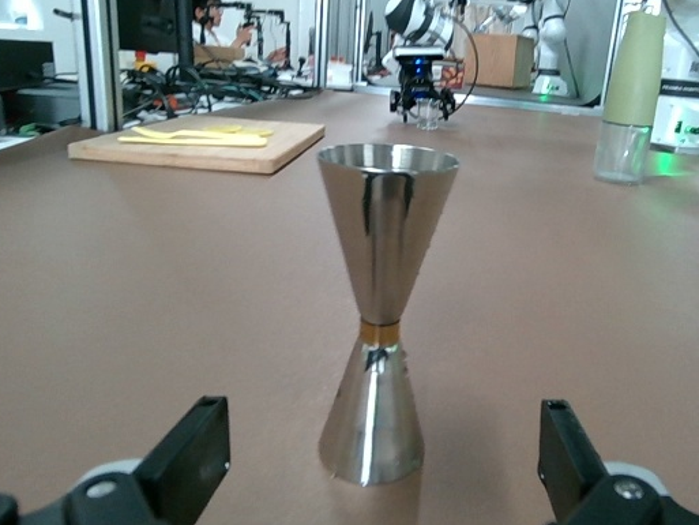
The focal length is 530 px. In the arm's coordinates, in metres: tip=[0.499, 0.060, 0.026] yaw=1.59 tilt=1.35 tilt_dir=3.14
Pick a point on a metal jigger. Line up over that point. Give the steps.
Metal jigger: pixel (386, 190)
Where the gripper would land: (381, 509)
Gap right in the image ~ -0.004 m
Gap up in the image ~ 0.014 m
Image right, in the arm's axes = (cos(yaw), sin(yaw)) = (cos(1.59), sin(1.59)) = (-0.019, 1.000)
Image up, in the arm's axes = (-sin(yaw), cos(yaw)) = (-1.000, -0.019)
Move = gap right * image right + gap up * image up = -0.004 * (-0.019, 1.000) + 0.014 * (-1.000, -0.019) = (-0.014, -0.004) m
Goal = tip + move = (0.499, 0.060) + (-0.014, -0.004) = (0.485, 0.056) m
Length of the move = sqrt((-0.014)**2 + (-0.004)**2) = 0.015 m
Lined up before moving (within 0.02 m)? 0.015 < 0.02, so yes
